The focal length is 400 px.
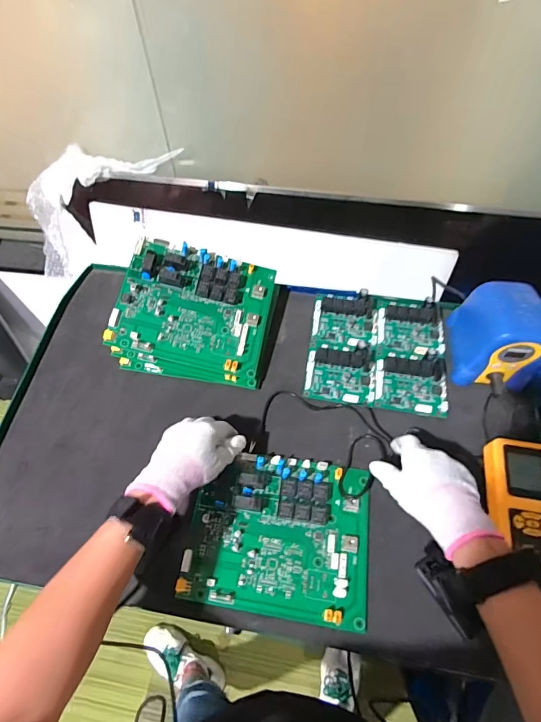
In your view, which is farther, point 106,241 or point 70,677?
point 106,241

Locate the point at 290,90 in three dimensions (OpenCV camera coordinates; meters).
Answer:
(0.039, -0.584, 0.912)

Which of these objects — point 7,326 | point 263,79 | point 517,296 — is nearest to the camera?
point 517,296

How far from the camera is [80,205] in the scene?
92.6 centimetres

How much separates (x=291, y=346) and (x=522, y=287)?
0.963 feet

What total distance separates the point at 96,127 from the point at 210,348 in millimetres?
1591

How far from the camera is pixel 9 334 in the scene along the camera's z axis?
123.7 centimetres

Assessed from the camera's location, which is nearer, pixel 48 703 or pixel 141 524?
pixel 48 703

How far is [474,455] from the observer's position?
0.517 metres

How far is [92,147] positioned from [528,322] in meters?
1.895

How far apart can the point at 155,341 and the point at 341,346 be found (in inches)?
10.35

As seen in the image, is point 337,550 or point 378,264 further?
point 378,264

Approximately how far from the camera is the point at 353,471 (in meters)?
0.496

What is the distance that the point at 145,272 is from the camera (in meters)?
0.535

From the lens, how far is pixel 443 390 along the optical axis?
0.550 meters

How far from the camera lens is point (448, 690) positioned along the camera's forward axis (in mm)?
744

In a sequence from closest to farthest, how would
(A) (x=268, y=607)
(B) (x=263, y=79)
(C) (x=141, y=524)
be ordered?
1. (C) (x=141, y=524)
2. (A) (x=268, y=607)
3. (B) (x=263, y=79)

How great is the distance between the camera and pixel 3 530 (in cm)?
45.0

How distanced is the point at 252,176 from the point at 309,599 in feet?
2.895

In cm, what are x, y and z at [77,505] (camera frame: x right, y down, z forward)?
(-23.1, 17.3, 45.4)

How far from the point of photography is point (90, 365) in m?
0.561

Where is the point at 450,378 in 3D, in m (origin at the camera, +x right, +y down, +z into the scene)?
(0.241, 0.026, 0.558)

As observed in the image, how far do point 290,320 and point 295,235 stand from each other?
0.362m
